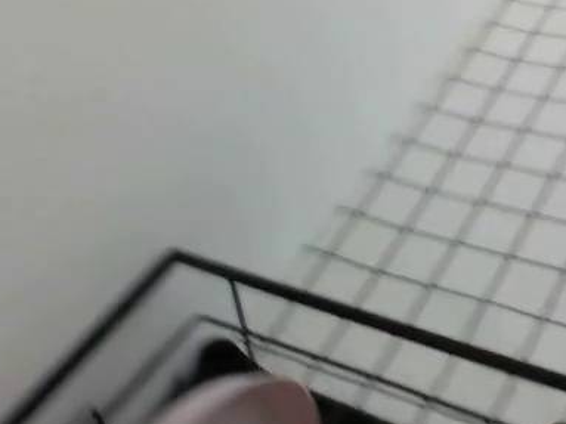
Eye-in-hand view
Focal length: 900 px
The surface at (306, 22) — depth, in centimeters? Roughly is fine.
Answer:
About 60 centimeters.
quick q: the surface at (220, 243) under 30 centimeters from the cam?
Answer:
No.
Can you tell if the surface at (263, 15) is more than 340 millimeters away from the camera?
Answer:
Yes.
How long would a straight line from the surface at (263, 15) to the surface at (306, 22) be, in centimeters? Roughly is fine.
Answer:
About 5 centimeters.
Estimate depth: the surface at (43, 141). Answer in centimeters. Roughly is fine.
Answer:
About 42 centimeters.
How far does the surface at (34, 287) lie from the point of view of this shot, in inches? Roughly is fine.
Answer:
About 17 inches.
